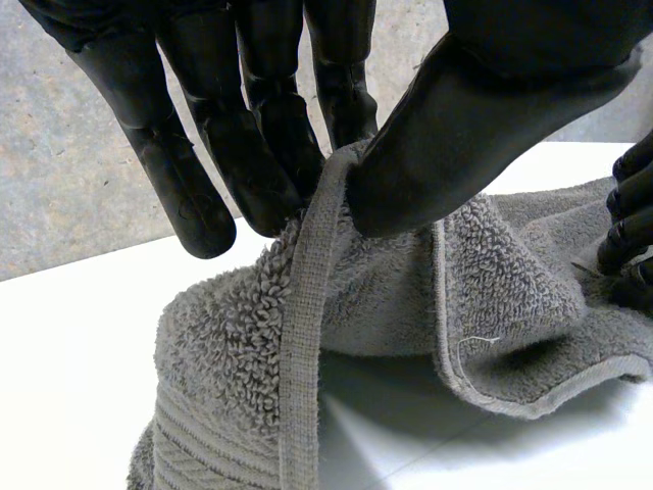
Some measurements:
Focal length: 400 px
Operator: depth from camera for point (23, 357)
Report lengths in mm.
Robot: Roughly 352 mm from the viewpoint.
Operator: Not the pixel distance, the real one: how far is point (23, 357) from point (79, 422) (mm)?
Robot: They're about 112 mm apart.
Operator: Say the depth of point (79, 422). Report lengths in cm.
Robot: 28.9 cm.
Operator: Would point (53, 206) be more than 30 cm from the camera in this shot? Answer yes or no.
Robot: Yes.
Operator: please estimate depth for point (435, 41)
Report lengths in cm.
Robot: Looks like 74.2 cm.
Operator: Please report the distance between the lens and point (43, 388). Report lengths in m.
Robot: The depth is 0.317 m.
